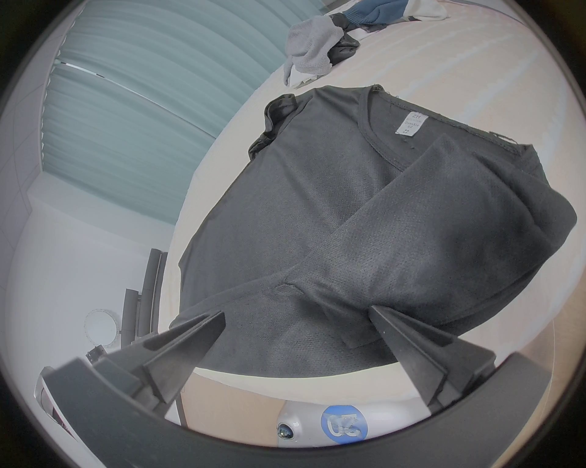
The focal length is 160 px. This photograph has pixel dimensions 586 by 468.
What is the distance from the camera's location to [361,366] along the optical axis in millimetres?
77

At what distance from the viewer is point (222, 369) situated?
167 mm

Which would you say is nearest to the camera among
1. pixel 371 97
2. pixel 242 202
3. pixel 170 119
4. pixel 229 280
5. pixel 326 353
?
pixel 326 353

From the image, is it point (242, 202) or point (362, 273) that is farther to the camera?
point (242, 202)

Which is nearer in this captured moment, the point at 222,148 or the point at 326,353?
the point at 326,353

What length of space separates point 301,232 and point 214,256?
0.197m

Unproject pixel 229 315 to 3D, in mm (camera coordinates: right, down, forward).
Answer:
(-78, 101, 176)

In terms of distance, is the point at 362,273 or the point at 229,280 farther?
the point at 229,280

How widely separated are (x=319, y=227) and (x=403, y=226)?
0.068m

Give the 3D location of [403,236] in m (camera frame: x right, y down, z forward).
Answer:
(0.063, 0.001, 0.080)

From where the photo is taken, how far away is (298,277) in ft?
0.406

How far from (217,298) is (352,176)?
23.5 centimetres

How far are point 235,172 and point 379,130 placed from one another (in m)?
0.328

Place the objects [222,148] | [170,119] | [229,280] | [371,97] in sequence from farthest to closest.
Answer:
[170,119]
[222,148]
[229,280]
[371,97]

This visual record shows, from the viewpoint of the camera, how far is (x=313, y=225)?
140 mm

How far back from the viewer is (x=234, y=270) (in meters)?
0.206

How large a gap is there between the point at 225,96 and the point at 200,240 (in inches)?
55.99

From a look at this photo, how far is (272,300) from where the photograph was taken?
13.9 cm

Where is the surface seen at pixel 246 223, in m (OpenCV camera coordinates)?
(-0.067, -0.016, 0.223)

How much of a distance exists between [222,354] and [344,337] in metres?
0.179

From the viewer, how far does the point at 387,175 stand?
4.24 inches

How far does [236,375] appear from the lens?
0.149m

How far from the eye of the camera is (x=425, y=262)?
6.7 centimetres
